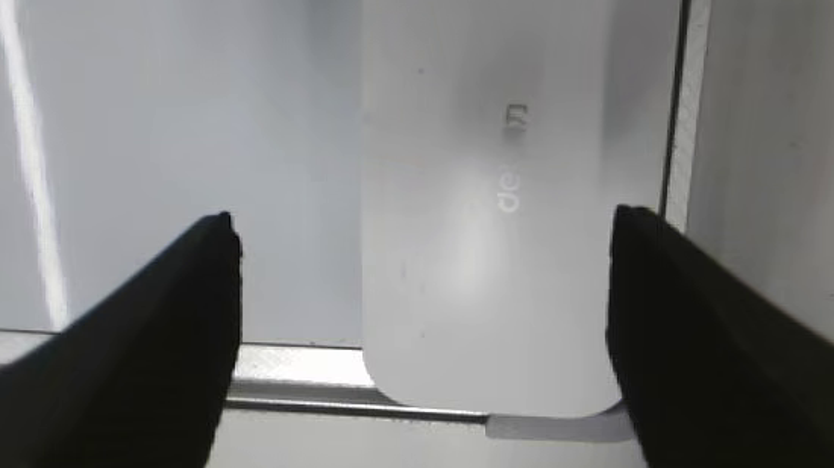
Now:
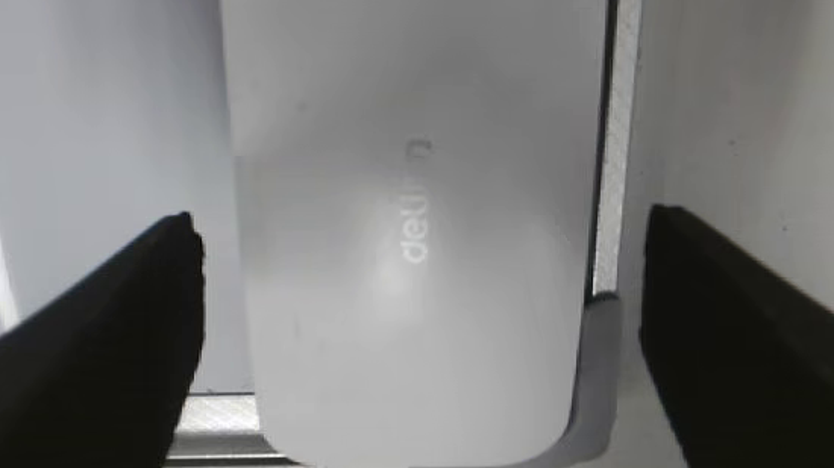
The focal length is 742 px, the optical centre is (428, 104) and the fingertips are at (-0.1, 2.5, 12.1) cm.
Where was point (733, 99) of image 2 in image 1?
[794, 100]
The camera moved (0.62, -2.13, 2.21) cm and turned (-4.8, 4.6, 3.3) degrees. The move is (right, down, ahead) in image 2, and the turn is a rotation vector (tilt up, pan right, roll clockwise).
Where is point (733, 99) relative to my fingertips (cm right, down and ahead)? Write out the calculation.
Match in image 1: (794, 100)
Lens distortion: small
Corrected for the turn = (794, 100) rotated by (4.8, -4.6, -3.3) degrees = (722, 20)
Parallax in y = 20 - 99 = -79 px
Pixels from centre = 20 - 104 = -84 px
Depth = (focal length * move down - pixels from centre * move ahead) / parallax = (742 * (-2.13) - (-84) * 2.21) / (-79) = (-1580.46 - (-185.64)) / (-79) = -1394.82 / (-79) = 17.7 cm
Right of the camera = (x - centre x) * depth / focal length = (733 - 428) * 17.7 / 742 = 7.3 cm
Down from the camera = (y - centre y) * depth / focal length = (99 - 104) * 17.7 / 742 = -0.1 cm
Offset = (right, down, depth) - fingertips = (7.3, -0.1, 17.7) - (-0.1, 2.5, 12.1) = (7.4, -2.6, 5.6) cm
Would closing now pinch that exact spot? no
